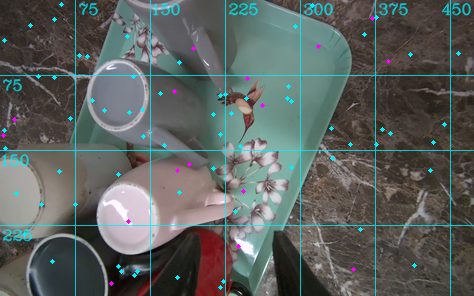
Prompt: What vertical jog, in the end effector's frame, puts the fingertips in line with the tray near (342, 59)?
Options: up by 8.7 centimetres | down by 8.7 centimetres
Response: up by 8.7 centimetres

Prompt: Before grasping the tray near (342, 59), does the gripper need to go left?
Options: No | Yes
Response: No

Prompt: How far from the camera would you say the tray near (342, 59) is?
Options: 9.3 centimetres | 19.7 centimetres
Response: 19.7 centimetres

